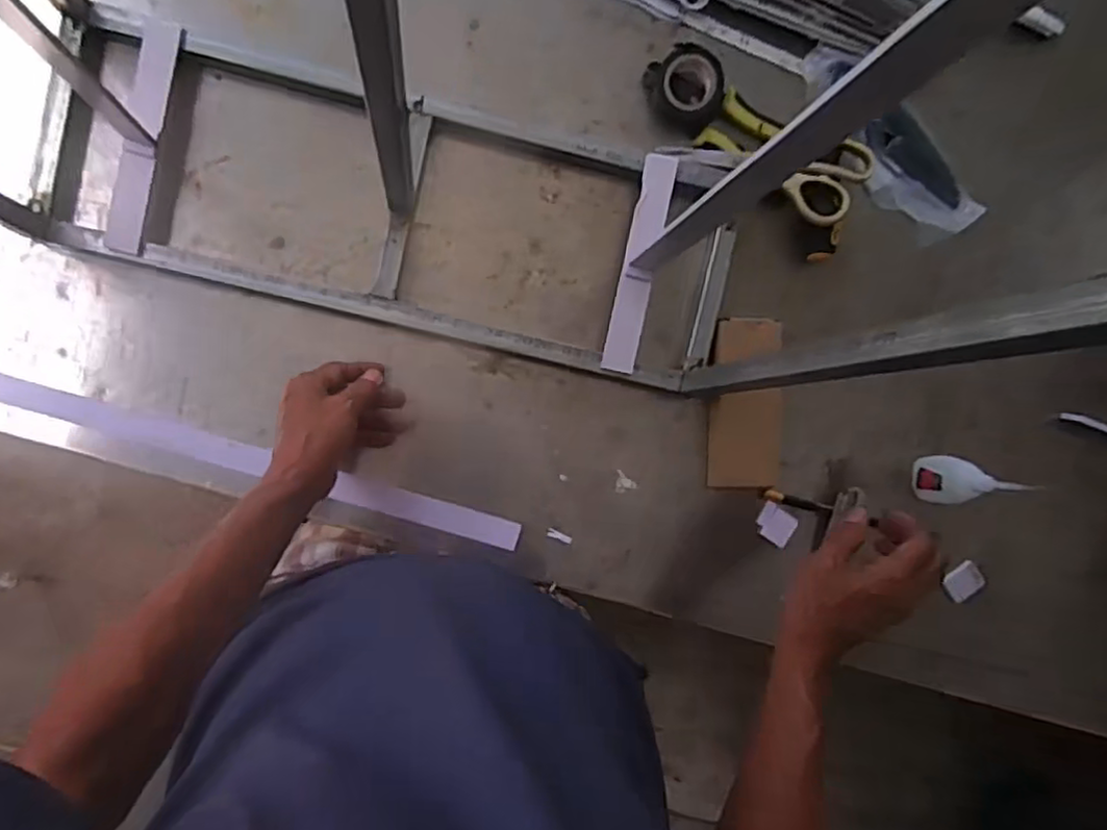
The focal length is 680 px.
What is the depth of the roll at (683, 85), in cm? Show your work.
Endpoints: (688, 43), (688, 138)
Actual size ≈ 8.6 cm
Size in pixels = 138 − 43 = 95 px
Distance from the camera = focal length × actual size / size in pixels = 680 × 8.6 / 95 = 61.6 cm
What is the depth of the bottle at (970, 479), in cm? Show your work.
Endpoints: (911, 485), (1029, 485)
Actual size ≈ 10.8 cm
Size in pixels = 1029 − 911 = 118 px
Distance from the camera = focal length × actual size / size in pixels = 680 × 10.8 / 118 = 62.2 cm
